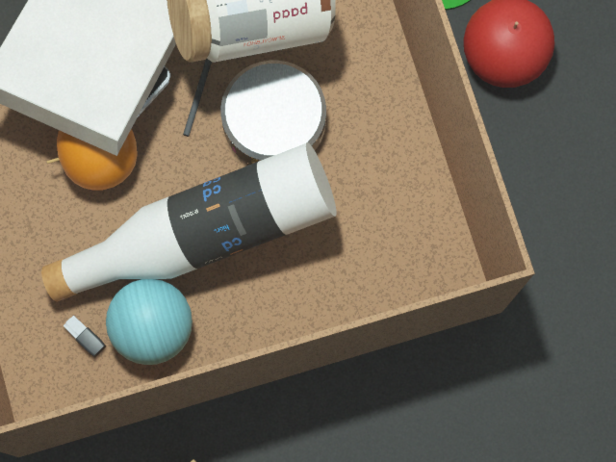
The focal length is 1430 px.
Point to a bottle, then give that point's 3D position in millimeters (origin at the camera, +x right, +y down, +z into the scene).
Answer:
[204,224], at (-78, -5, 1073)

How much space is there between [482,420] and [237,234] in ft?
0.814

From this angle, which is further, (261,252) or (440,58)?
(261,252)

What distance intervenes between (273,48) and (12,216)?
0.851 ft

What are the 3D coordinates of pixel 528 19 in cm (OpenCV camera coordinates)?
(17.5, -16.7, 113.3)

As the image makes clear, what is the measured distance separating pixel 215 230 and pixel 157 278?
6.8 cm

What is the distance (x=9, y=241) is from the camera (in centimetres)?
115.9

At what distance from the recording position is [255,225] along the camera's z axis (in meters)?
1.071

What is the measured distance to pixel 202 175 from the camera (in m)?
1.171

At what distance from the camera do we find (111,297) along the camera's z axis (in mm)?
1149

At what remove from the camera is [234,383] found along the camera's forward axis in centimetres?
107.8

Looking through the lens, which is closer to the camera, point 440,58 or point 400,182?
point 440,58

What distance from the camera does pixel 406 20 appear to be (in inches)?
45.93

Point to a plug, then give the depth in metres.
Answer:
(85, 337), 1.130 metres

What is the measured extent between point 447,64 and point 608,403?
0.304 metres

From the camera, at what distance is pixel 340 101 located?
118.5cm

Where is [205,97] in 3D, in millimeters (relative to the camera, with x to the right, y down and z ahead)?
(-85, -110, 1185)

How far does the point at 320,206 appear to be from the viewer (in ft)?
3.492
